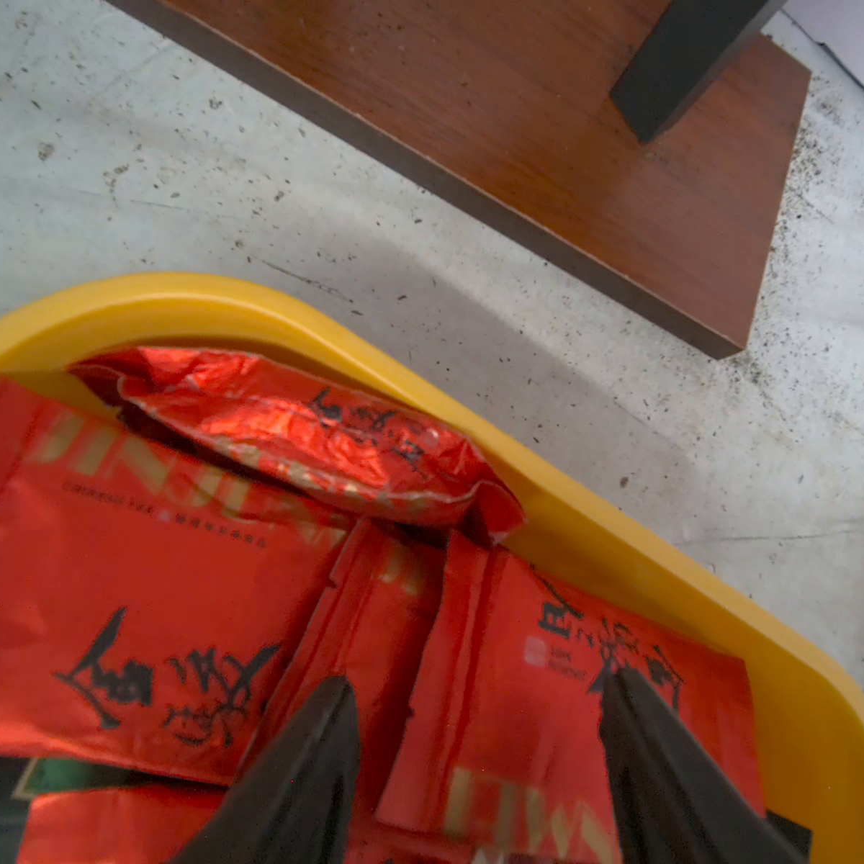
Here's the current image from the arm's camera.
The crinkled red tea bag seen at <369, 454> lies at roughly 10.0 centimeters from the camera.
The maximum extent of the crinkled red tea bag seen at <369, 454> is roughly 9.4 centimeters.
